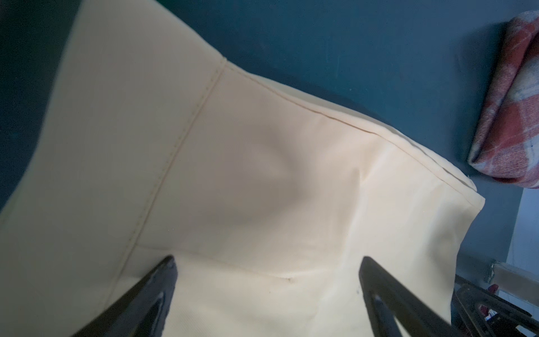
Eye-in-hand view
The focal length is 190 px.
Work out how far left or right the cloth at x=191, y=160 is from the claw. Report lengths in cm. 4 centimetres to the left
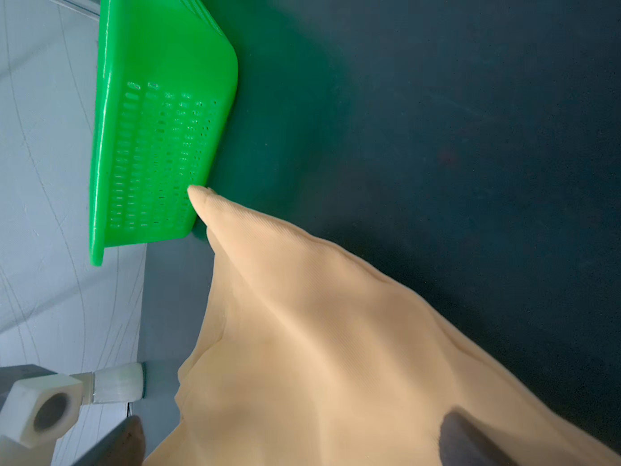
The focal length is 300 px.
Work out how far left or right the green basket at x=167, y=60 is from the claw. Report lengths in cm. 8 centimetres to the left
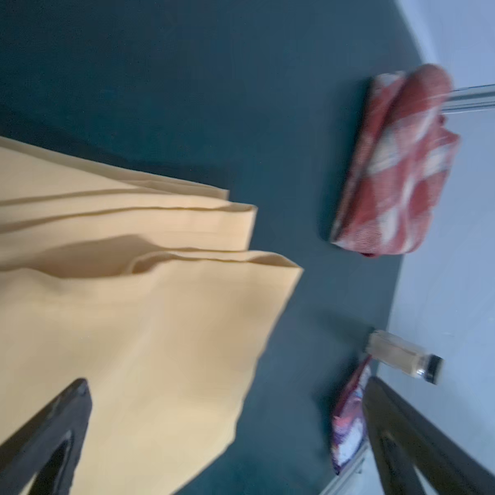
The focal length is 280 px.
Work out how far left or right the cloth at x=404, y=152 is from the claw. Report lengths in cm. 21 centimetres to the right
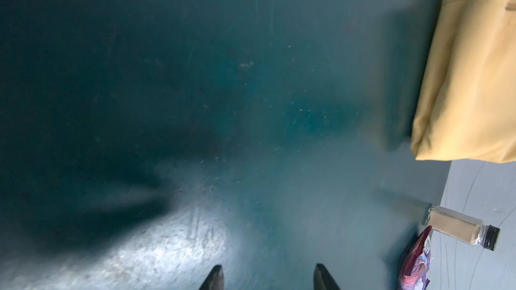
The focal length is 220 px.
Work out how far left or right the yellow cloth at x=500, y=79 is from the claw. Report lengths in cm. 28 centimetres to the right
